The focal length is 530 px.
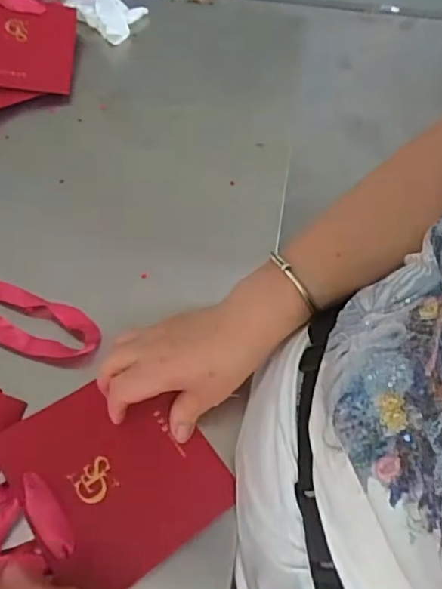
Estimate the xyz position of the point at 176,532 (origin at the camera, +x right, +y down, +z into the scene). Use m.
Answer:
(-0.034, 0.166, 0.396)

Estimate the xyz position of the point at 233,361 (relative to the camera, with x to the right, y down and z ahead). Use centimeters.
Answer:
(0.8, 4.6, 39.4)

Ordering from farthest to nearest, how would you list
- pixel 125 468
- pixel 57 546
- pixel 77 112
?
pixel 77 112 → pixel 125 468 → pixel 57 546

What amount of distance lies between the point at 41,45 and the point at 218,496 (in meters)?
0.535

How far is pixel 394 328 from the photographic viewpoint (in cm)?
30.3

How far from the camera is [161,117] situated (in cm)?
58.9

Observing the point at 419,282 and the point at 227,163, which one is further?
the point at 227,163

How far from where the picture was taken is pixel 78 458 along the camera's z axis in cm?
41.2

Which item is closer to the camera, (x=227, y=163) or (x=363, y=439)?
(x=363, y=439)

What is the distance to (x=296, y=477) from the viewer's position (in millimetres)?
341

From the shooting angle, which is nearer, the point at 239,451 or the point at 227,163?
the point at 239,451

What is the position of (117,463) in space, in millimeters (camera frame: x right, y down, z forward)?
(-81, 126, 416)

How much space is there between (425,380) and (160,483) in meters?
0.227

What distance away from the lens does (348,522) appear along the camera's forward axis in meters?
0.285

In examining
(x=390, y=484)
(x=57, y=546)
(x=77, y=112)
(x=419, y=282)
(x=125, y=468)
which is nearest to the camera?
(x=390, y=484)

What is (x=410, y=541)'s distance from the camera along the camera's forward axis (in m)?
0.232

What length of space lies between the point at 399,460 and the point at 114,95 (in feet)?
1.666

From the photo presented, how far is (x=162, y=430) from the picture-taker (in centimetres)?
43.8

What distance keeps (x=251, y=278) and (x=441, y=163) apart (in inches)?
6.04

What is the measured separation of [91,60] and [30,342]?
0.380 metres

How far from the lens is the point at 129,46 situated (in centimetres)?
64.9

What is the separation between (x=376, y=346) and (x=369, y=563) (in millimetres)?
104

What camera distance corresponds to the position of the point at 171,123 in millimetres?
596
